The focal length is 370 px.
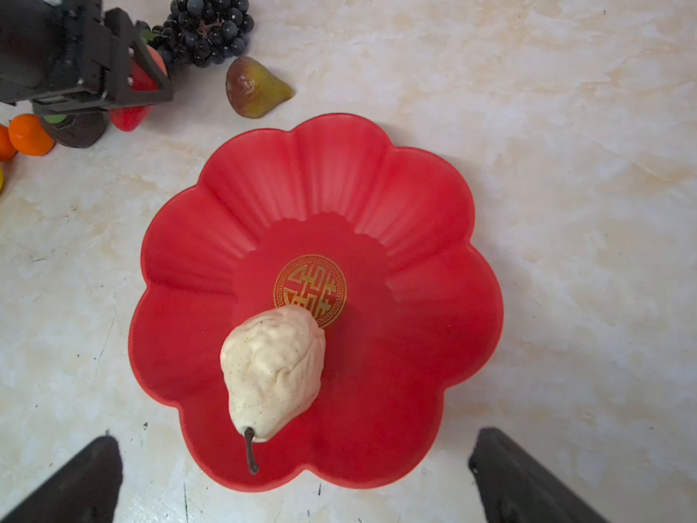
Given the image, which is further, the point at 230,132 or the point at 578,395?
the point at 230,132

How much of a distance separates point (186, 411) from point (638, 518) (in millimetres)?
267

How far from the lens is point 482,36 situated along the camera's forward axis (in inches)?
15.07

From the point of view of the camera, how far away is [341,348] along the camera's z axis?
0.279 meters

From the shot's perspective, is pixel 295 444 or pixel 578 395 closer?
pixel 295 444

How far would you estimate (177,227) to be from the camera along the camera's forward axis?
0.285 m

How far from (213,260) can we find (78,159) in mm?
236

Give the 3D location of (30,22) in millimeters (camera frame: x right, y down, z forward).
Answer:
(-207, -146, 207)

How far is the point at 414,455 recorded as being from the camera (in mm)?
207

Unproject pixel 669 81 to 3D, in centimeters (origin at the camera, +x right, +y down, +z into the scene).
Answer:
(26.4, -14.1, 34.2)

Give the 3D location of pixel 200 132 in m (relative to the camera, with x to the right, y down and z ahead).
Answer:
(-0.162, -0.131, 0.375)

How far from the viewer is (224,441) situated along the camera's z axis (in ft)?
0.730

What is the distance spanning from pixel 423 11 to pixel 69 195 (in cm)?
43.1

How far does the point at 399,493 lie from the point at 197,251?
0.220 metres

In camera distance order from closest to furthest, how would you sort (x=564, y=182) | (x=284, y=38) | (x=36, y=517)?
(x=36, y=517), (x=564, y=182), (x=284, y=38)

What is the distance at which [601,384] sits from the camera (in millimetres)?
262

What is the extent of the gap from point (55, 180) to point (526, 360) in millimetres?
483

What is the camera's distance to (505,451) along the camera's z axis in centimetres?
9.5

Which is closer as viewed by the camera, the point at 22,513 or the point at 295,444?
the point at 22,513

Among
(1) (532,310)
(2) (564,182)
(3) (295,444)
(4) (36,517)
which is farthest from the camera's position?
(2) (564,182)

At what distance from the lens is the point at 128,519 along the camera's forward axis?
24.8 centimetres

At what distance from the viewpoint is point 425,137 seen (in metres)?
0.345

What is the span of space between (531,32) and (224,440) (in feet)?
1.414
